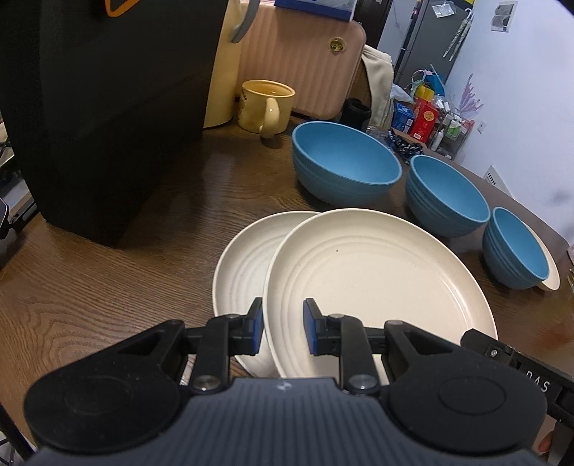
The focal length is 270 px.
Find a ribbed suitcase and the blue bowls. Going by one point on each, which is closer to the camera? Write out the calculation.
Ribbed suitcase: at (297, 60), depth ≈ 44.2 cm
Blue bowls: at (344, 161), depth ≈ 39.2 cm
Comparison: 39.2 < 44.2
Closer to the camera: blue bowls
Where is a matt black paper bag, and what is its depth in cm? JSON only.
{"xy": [89, 108], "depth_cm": 14.5}
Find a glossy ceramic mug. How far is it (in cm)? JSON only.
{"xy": [265, 104], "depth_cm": 40.6}
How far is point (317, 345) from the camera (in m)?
0.102
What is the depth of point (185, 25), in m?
0.203
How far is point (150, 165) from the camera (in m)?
0.276
